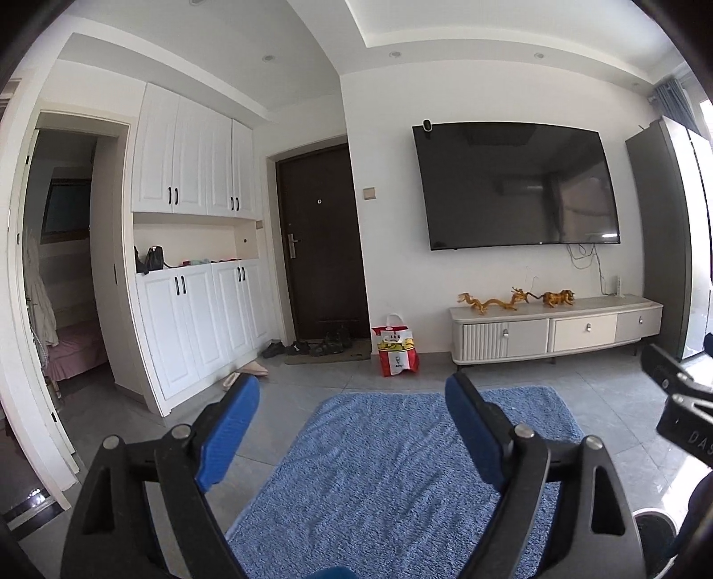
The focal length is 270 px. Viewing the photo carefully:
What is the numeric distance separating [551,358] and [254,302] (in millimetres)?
2584

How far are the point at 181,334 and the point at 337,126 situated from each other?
2.217 metres

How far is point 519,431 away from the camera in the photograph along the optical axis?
0.074 metres

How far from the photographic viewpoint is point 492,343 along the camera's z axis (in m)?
1.478

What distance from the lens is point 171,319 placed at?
1568 millimetres

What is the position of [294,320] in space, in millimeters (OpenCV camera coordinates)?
(-621, 222, 2912)

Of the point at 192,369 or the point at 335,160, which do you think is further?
the point at 335,160

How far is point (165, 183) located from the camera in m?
1.468

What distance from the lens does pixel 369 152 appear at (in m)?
1.786

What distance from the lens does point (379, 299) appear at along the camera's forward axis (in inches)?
77.19

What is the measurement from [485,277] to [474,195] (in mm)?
547

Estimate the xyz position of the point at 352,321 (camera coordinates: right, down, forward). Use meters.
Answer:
(0.000, 0.212, 2.708)

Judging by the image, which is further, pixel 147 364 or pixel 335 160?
pixel 335 160

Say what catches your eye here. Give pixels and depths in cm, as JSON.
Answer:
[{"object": "blue rug", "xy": [401, 468], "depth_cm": 40.8}, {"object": "low TV cabinet", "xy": [557, 330], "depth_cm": 133.8}, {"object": "wall TV", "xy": [517, 187], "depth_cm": 146.5}]

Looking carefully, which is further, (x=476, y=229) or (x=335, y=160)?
(x=335, y=160)

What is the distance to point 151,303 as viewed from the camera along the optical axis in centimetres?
140.7

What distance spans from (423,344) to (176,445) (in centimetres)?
193.6

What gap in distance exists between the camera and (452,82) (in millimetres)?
1470
